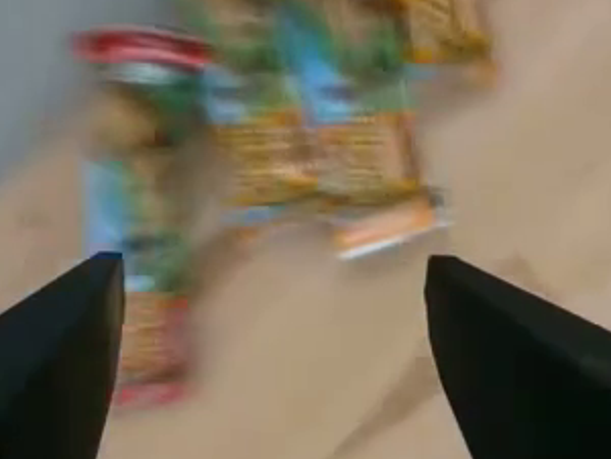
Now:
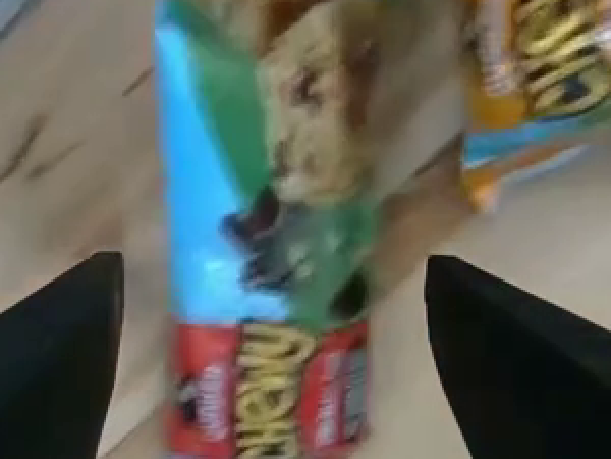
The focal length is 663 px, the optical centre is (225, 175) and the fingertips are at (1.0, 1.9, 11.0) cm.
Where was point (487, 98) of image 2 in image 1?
[228, 195]
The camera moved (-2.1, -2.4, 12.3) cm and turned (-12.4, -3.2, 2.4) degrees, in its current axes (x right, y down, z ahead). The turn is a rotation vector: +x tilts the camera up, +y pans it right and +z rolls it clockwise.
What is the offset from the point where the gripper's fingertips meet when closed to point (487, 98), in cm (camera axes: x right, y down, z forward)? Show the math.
Match in image 1: (228, 195)
Lens distortion: small
Without the rotation = (228, 195) rotated by (12.4, 3.2, -2.4) degrees = (263, 49)
Parallax in x = 263 − 487 = -224 px
Pixels from centre = 263 − 225 = 38 px
Depth = (focal length × move right − pixels from centre × move ahead) / parallax = (663 × (-2.1) − 38 × 12.3) / (-224) = (-1392.3 − 467.4) / (-224) = -1859.7 / (-224) = 8.3 cm
Right of the camera = (x − centre x) × depth / focal length = (487 − 225) × 8.3 / 663 = 3.3 cm
Down from the camera = (y − centre y) × depth / focal length = (98 − 175) × 8.3 / 663 = -1.0 cm
Offset = (right, down, depth) − fingertips = (3.3, -1.0, 8.3) − (1.0, 1.9, 11.0) = (2.3, -2.9, -2.7) cm
Between the fingers? no
